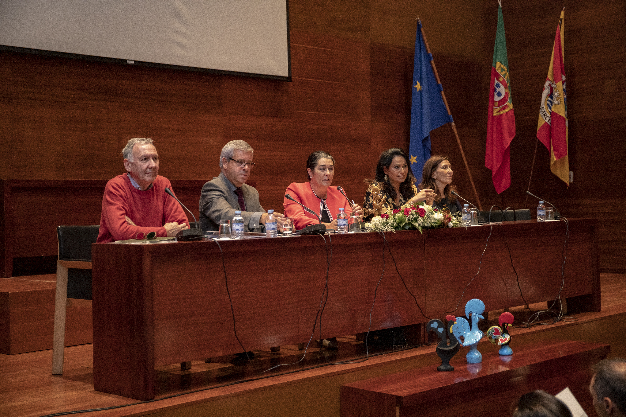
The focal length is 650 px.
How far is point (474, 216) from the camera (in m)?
3.781
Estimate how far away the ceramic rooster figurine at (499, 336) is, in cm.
324.4
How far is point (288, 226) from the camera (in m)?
2.961
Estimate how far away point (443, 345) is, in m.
2.936
